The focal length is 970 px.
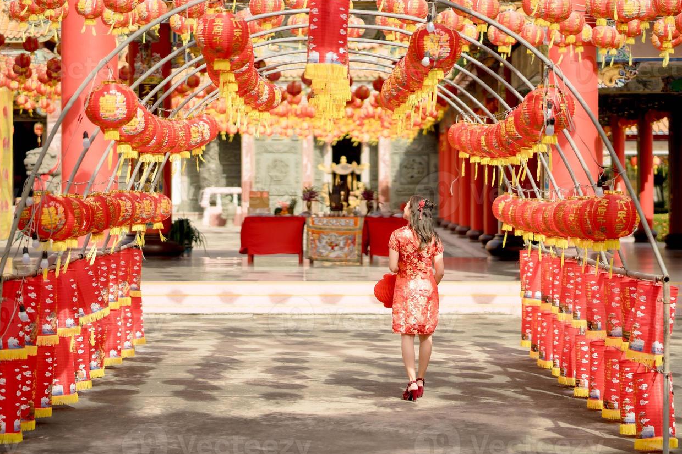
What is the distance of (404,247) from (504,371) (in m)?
1.75

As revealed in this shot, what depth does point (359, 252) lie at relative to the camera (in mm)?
15466

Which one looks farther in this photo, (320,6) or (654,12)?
(654,12)

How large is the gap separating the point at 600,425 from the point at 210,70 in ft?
11.0

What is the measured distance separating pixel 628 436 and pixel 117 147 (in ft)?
13.7

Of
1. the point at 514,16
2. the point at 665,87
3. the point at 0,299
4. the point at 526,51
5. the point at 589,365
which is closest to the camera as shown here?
the point at 0,299

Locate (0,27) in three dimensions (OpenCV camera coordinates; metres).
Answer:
(-6.41, -3.75, 18.05)

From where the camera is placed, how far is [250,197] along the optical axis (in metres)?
26.6

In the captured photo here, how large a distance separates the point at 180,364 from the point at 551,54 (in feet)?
22.8

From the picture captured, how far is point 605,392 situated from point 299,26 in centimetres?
384

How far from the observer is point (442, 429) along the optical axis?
18.6ft

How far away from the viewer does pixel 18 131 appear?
1292 inches

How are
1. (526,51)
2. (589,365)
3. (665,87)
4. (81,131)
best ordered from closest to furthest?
(589,365) < (81,131) < (526,51) < (665,87)

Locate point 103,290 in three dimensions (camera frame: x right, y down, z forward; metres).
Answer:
(-1.75, 0.47, 7.10)

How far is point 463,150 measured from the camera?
28.0 ft

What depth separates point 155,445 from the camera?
5292 mm

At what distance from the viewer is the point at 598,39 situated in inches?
385

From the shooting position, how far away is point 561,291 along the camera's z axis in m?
7.18

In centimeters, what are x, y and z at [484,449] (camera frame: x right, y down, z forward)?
(77, 120, 524)

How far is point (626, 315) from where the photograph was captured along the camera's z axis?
5.62 m

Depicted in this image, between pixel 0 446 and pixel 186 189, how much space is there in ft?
85.1

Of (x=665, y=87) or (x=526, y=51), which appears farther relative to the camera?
(x=665, y=87)
